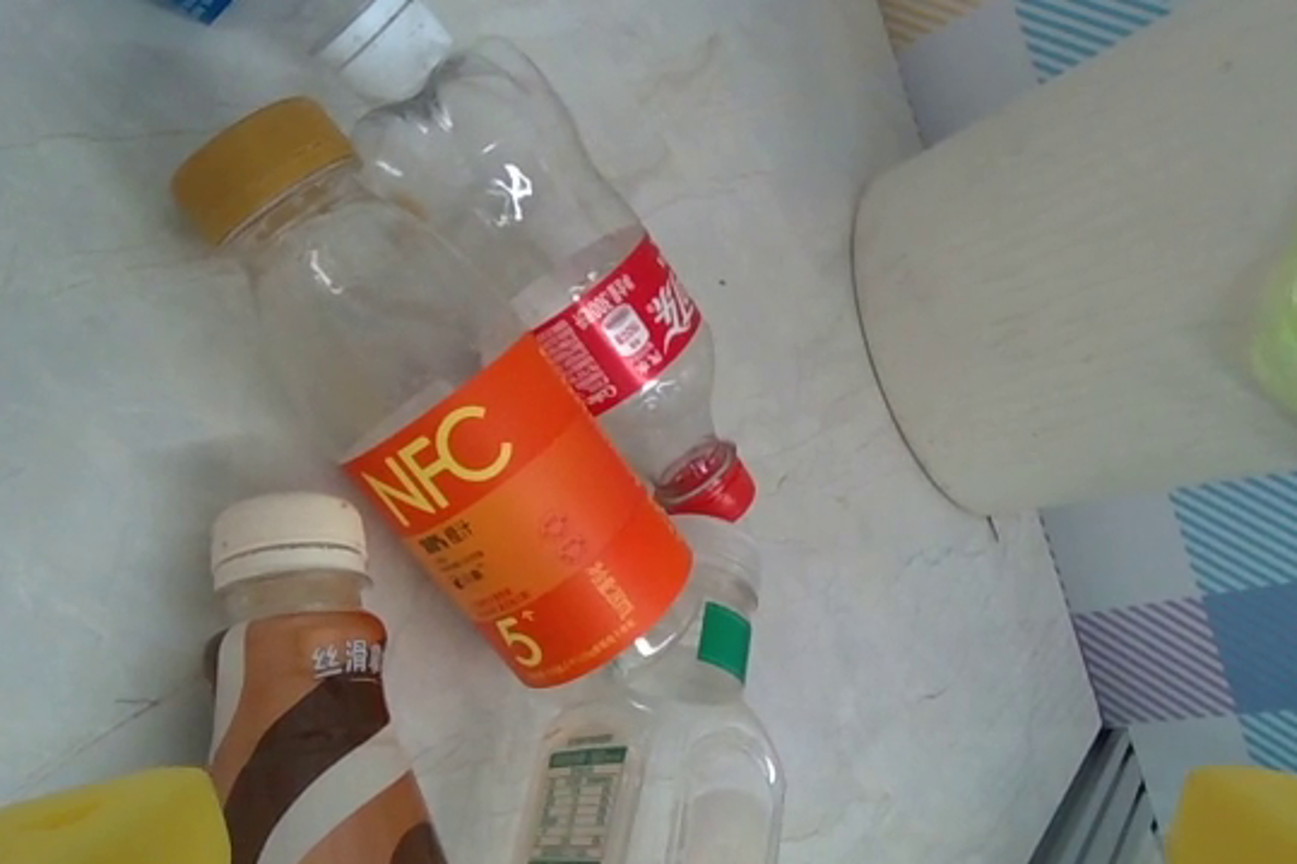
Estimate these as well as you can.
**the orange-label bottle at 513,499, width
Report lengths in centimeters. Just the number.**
7.2

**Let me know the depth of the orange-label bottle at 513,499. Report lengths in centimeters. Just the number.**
21.8

